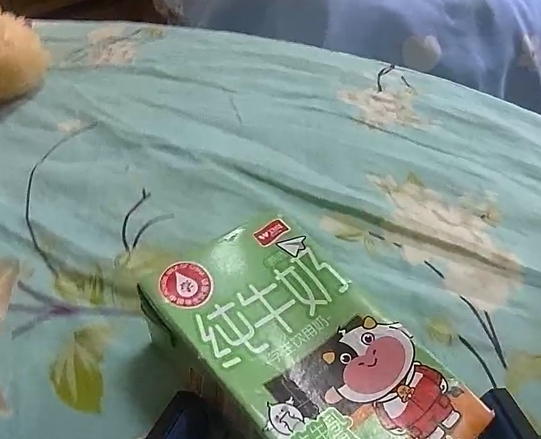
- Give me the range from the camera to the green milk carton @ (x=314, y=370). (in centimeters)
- That's 10.0 centimeters.
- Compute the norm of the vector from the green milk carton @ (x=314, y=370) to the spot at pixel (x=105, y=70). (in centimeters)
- 26.2 centimeters
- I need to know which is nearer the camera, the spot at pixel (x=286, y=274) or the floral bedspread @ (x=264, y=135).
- Should be the spot at pixel (x=286, y=274).
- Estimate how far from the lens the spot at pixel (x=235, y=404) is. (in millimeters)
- I'd say 95 millimeters.
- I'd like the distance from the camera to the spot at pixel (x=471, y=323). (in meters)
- The spot at pixel (x=471, y=323) sits about 0.152 meters away.
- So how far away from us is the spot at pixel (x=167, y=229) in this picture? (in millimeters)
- The spot at pixel (x=167, y=229) sits about 183 millimeters away.
